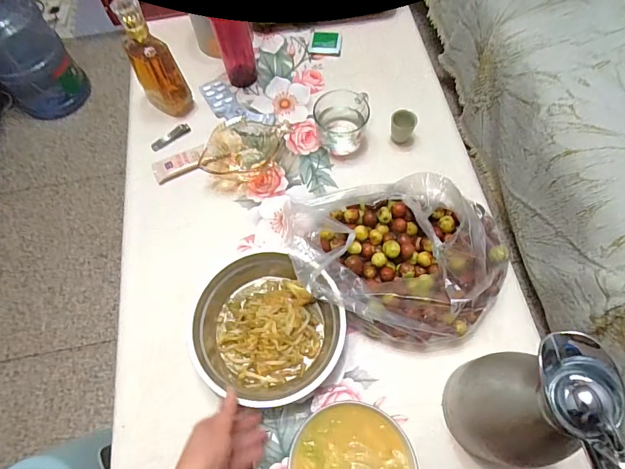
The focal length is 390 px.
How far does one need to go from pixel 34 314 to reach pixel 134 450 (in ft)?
2.65

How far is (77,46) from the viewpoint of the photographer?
53.70 inches

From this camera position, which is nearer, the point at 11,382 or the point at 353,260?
the point at 353,260

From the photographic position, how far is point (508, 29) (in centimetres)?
94.9

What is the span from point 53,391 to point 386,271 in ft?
3.27

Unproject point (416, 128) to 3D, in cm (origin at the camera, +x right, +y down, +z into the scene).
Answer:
(19.3, -19.5, 72.9)

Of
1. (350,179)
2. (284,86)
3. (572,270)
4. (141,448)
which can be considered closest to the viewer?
(141,448)

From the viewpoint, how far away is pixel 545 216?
950 millimetres

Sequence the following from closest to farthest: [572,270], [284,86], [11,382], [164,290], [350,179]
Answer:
[164,290] → [350,179] → [284,86] → [572,270] → [11,382]

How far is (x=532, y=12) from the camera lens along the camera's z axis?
0.93 metres

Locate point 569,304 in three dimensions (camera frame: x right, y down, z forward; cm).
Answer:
(58.7, 15.9, 90.1)

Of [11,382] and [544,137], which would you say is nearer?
[544,137]

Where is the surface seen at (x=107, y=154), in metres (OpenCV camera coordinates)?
(-0.667, -0.261, 1.285)

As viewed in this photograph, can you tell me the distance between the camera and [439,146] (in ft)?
2.34

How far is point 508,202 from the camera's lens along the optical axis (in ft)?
3.58

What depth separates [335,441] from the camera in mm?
493

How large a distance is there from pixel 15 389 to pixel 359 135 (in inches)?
44.21

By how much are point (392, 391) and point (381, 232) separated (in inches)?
9.32

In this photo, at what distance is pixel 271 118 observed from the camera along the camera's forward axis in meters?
0.74

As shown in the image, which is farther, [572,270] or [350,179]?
[572,270]

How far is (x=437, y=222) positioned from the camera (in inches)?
24.70

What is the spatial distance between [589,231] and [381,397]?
60.5cm

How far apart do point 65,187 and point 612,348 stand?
4.966ft
